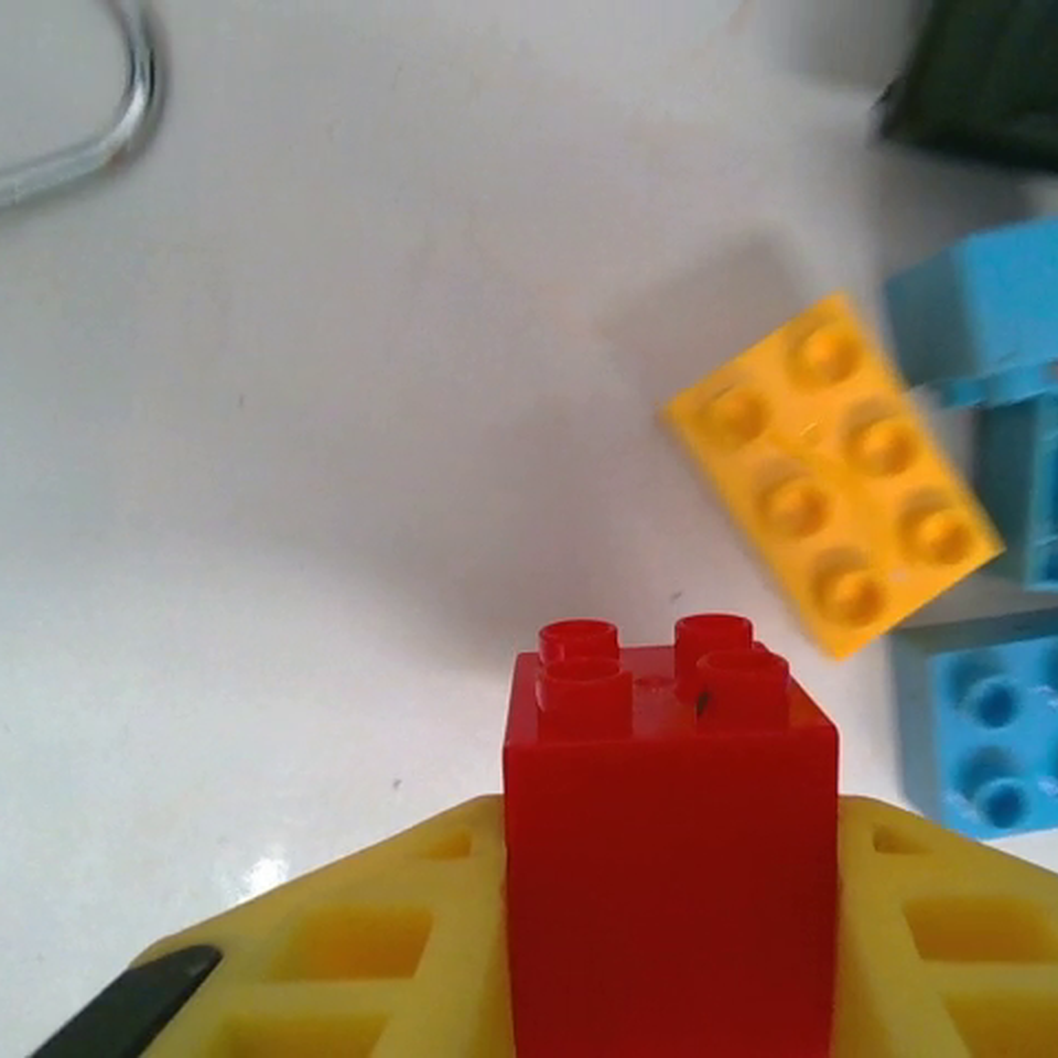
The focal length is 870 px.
Is the yellow lego at column 818, row 452's pixel x-coordinate greater than half the image width?
yes

Placing a thin print of this photo face down on a lightbox and looking down through the paper, which side would the yellow lego at column 818, row 452 appear on: left or right?
left

